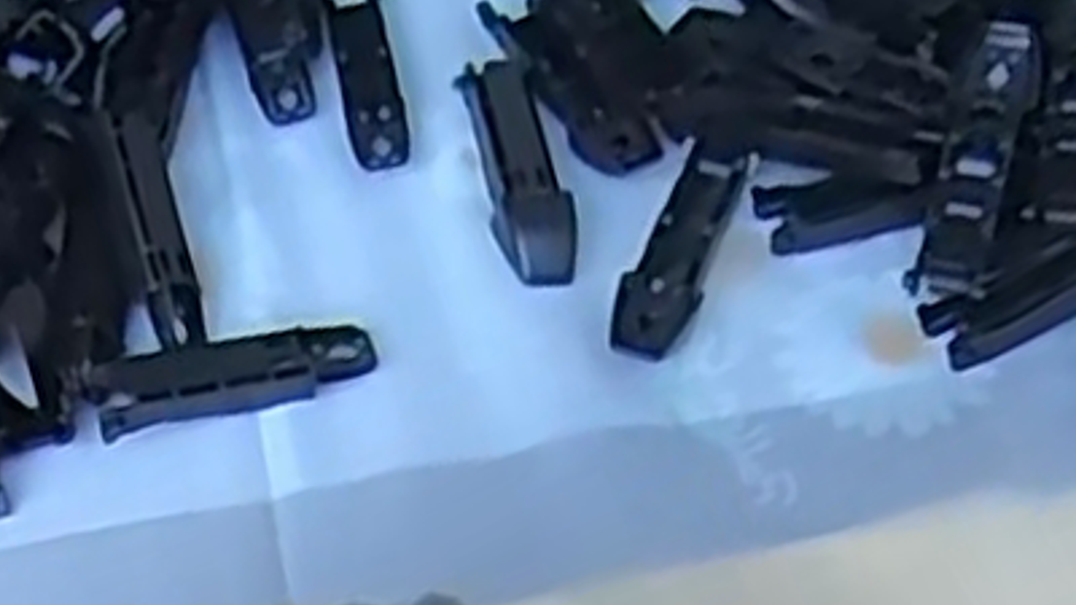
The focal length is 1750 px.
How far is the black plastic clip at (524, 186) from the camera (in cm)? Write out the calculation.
Edge pixels: (493, 59), (550, 287)
Actual size ≈ 5.8 cm
Size in pixels = sqrt((550 - 493)^2 + (287 - 59)^2) = 235 px
Distance from the camera = focal length * actual size / size in pixels = 1750 * 5.8 / 235 = 43.2 cm
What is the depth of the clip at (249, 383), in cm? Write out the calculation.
Edge pixels: (94, 405), (376, 347)
Actual size ≈ 6.7 cm
Size in pixels = sqrt((376 - 94)^2 + (405 - 347)^2) = 288 px
Distance from the camera = focal length * actual size / size in pixels = 1750 * 6.7 / 288 = 40.7 cm
